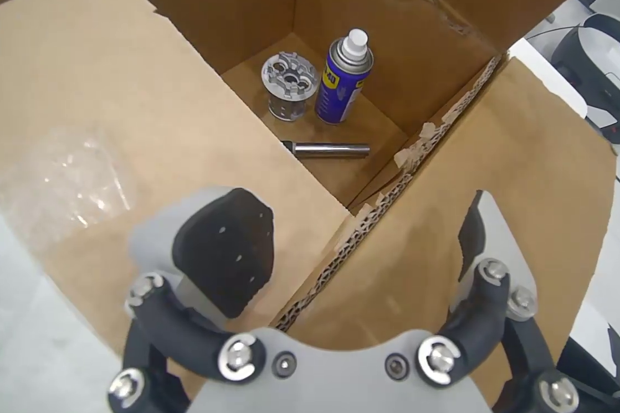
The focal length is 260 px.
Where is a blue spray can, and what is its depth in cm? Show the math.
Pixel: (342, 78)
Endpoints: (323, 71), (364, 81)
Span in the image = √((364 - 323)² + (81 - 71)²) = 42 px
Real span ≈ 4.1 cm
Distance = focal length × real span / span in the image = 260 × 4.1 / 42 = 25.4 cm
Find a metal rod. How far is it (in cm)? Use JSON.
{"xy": [327, 149], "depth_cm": 30.5}
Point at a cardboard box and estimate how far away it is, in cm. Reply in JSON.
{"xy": [236, 9], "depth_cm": 27.2}
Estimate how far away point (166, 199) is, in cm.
11.6
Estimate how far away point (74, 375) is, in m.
0.198
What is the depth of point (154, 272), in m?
0.079
